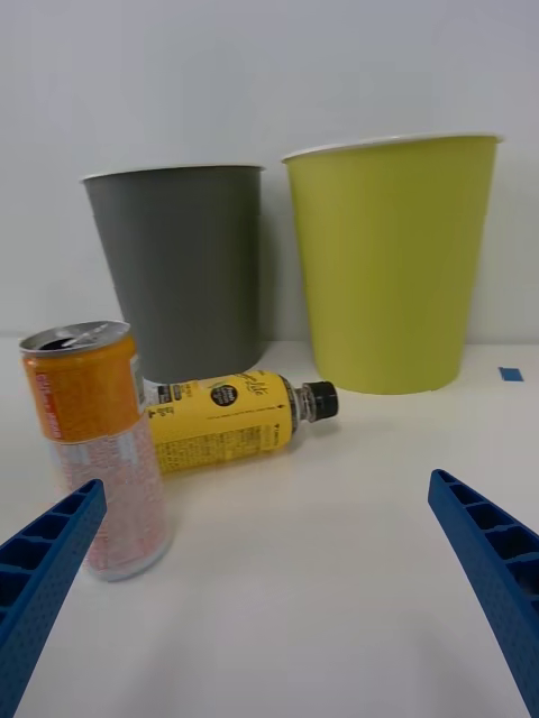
**Question:** If you ran np.flipud on the photo, which side would the gray bin at x=184, y=263 appear on, left or right?
A. right
B. left
**Answer:** B.

**Question:** In a selfie-style mirrored version of this photo, is the gray bin at x=184, y=263 on the right side?
A. yes
B. no
**Answer:** A.

